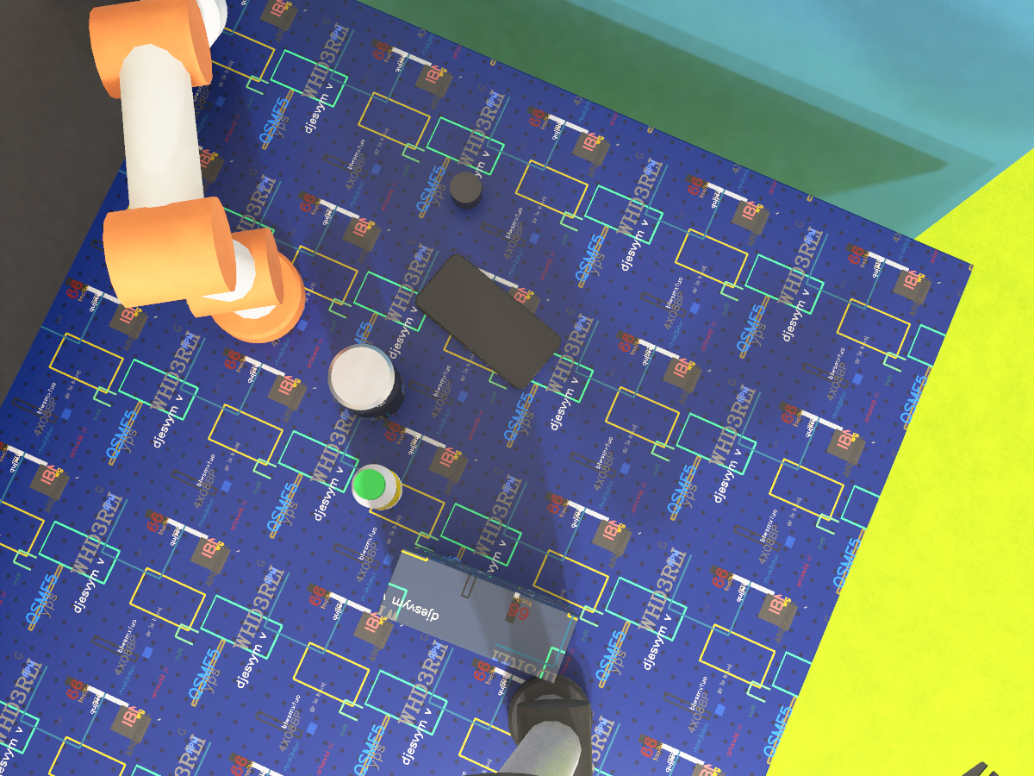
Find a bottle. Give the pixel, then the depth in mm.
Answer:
(376, 487), 1211 mm

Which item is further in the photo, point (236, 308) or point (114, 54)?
point (236, 308)

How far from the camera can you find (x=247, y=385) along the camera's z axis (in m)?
1.339

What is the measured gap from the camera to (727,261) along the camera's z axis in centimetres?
135.6

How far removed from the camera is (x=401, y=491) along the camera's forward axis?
132.1cm

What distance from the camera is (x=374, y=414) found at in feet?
4.155

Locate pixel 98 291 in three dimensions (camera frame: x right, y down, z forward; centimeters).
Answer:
(-45.6, -10.6, 135.2)

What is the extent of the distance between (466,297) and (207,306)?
0.284 m

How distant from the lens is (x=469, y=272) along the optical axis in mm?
1346

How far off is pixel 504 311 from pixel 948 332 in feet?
4.009

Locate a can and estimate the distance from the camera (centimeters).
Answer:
[366, 382], 121.7 centimeters

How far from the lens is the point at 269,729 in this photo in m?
1.295

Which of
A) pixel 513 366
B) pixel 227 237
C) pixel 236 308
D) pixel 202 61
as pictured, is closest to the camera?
pixel 227 237

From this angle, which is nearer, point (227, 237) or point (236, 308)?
point (227, 237)

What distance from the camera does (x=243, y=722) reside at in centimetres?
129.6

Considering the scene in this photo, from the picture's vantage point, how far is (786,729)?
2.177 m

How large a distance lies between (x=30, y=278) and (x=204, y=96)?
0.281 m

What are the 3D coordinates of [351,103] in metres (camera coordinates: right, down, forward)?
(-0.184, -0.317, 1.378)

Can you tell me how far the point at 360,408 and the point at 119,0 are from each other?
0.461 metres
